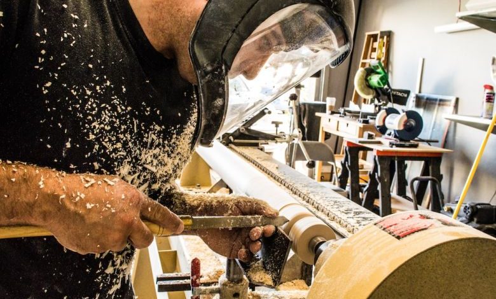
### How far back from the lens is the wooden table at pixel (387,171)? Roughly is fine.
around 3.7 metres

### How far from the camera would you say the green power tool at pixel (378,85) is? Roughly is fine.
around 4.6 metres

